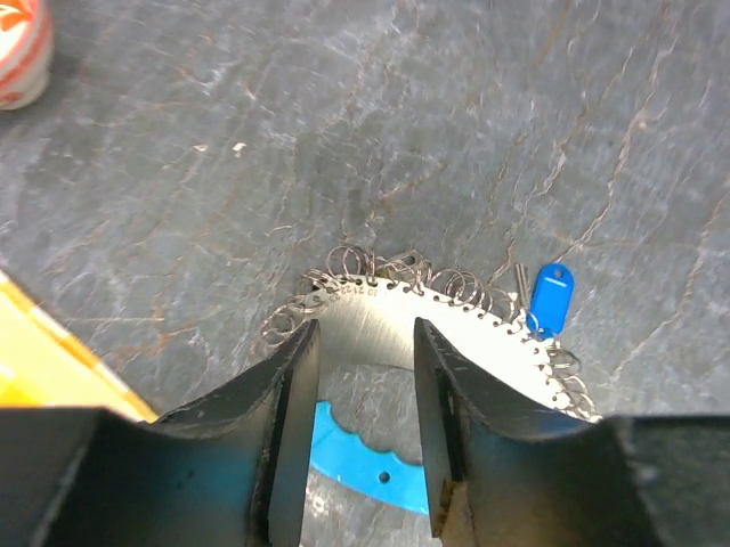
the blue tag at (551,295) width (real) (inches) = 1
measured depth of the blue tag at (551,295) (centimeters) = 27
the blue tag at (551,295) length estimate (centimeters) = 5
